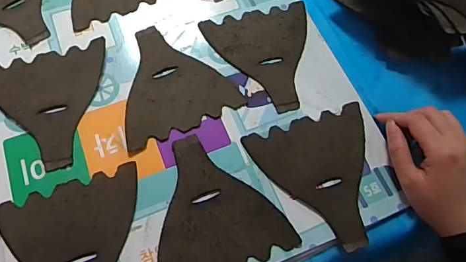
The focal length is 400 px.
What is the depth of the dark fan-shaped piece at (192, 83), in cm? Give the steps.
Edges: (143, 29), (142, 150)
Real size ≈ 13.3 cm
Apparent size = √((143 - 142)² + (150 - 29)²) = 121 px
Distance from the camera = focal length · real size / apparent size = 400 · 13.3 / 121 = 44.0 cm
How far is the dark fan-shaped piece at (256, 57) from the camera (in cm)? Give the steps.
Edges: (277, 7), (277, 112)
Real size ≈ 12.2 cm
Apparent size = 112 - 7 = 105 px
Distance from the camera = focal length · real size / apparent size = 400 · 12.2 / 105 = 46.5 cm
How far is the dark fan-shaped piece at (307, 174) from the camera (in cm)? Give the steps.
Edges: (348, 103), (348, 252)
Real size ≈ 15.0 cm
Apparent size = 252 - 103 = 149 px
Distance from the camera = focal length · real size / apparent size = 400 · 15.0 / 149 = 40.3 cm
